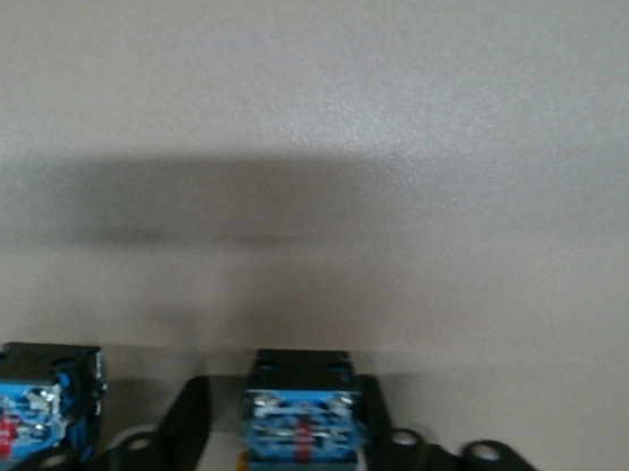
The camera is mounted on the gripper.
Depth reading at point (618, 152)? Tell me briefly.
15 cm from the camera.

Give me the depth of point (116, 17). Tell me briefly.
14 cm or so.

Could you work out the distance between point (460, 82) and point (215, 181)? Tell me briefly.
Straight line: 9 cm.

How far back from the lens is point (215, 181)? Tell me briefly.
Looks like 14 cm.

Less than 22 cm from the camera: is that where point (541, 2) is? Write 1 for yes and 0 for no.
1

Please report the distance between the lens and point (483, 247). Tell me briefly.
Somewhere near 15 cm.

